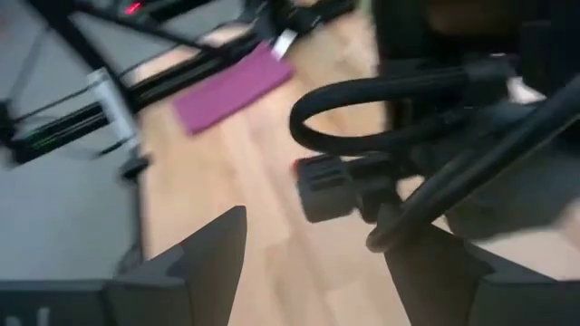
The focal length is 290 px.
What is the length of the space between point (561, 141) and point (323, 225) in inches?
10.54

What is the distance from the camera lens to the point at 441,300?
0.229 feet

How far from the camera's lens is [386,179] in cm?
16.0

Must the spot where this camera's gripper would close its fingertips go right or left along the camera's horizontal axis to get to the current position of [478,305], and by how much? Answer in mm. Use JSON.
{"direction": "right", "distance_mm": 28}

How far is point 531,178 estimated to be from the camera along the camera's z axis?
0.118m

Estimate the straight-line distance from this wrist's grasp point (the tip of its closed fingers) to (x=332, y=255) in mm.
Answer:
244

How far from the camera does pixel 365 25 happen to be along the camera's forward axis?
533mm

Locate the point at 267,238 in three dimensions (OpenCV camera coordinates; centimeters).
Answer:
(-2.5, 9.4, 36.9)

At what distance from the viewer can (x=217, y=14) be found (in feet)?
1.925

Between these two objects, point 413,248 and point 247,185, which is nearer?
point 413,248

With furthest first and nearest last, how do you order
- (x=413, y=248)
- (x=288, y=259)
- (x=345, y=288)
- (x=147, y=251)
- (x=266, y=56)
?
(x=266, y=56), (x=147, y=251), (x=288, y=259), (x=345, y=288), (x=413, y=248)

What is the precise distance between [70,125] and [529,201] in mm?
754

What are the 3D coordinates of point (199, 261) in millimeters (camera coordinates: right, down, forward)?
(-19, 21, 64)

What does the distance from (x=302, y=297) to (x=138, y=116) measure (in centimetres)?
49.0

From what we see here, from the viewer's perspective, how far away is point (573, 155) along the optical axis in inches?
4.38

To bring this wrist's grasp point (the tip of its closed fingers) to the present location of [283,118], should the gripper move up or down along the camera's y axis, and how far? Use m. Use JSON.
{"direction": "up", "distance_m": 0.092}

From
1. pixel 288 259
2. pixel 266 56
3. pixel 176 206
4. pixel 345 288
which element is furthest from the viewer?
pixel 266 56

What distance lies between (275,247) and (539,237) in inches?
10.76

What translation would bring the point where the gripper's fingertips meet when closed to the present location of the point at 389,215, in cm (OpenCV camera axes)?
(2.2, -0.2, -1.4)

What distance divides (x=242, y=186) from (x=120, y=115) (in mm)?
354

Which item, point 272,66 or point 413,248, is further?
point 272,66

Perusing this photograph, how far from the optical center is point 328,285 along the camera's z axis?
31.8 centimetres

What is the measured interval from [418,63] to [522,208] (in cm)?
8.4

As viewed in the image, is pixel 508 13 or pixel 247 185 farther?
pixel 247 185

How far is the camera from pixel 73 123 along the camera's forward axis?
61.7 centimetres

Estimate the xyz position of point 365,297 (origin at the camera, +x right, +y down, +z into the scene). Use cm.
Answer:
(8.1, 13.8, 30.1)

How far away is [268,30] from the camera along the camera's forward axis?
0.587 meters
